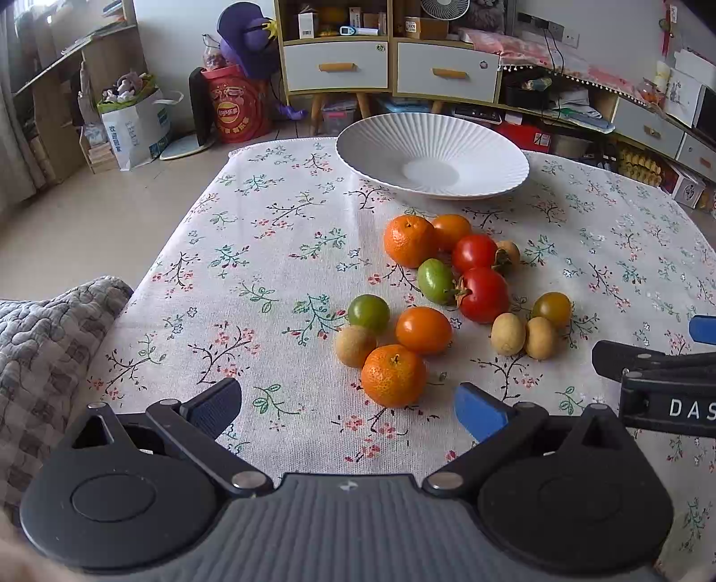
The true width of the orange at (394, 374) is 3.6 centimetres.
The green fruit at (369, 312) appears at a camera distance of 21.1 centimetres.
